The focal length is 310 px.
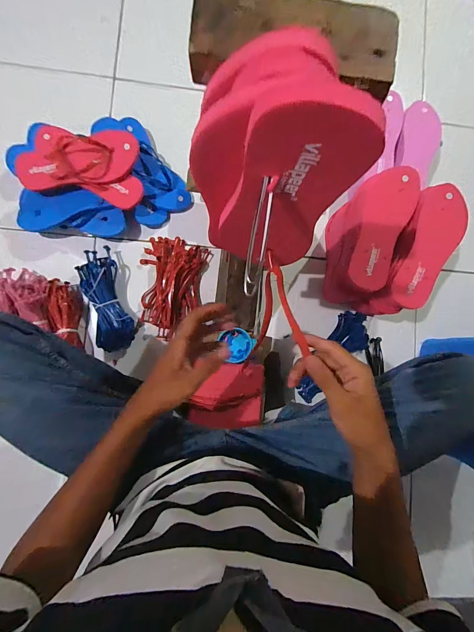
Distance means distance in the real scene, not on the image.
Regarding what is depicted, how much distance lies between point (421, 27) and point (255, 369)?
991 millimetres

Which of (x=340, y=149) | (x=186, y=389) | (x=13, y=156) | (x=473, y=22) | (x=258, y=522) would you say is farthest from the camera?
(x=473, y=22)

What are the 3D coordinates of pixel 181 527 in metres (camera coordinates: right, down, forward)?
(-0.048, 0.185, 0.269)

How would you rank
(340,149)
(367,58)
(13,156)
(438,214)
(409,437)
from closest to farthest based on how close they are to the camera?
(340,149)
(367,58)
(409,437)
(438,214)
(13,156)

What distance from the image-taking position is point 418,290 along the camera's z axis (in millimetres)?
542

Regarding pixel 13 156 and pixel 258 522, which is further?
pixel 13 156

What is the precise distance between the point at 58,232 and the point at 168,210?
9.69 inches

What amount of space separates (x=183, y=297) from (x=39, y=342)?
1.065 ft

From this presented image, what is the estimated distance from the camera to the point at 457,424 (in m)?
0.405

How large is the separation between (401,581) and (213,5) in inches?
20.93

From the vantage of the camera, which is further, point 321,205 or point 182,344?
point 182,344

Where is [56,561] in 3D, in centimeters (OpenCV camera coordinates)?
(-18.3, 25.0, 31.5)

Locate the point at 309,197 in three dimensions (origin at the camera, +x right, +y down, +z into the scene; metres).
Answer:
(0.054, -0.088, 0.227)

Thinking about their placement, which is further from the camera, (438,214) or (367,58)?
(438,214)

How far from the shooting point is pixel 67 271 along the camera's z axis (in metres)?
0.714

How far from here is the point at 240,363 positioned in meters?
0.638

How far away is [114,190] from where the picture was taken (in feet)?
2.162

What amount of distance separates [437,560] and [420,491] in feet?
0.500

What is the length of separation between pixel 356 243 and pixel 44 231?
0.661 metres

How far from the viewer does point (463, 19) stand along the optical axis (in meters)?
0.822

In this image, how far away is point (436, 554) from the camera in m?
0.702

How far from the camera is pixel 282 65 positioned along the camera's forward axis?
0.540 ft

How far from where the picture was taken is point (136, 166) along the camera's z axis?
0.664m
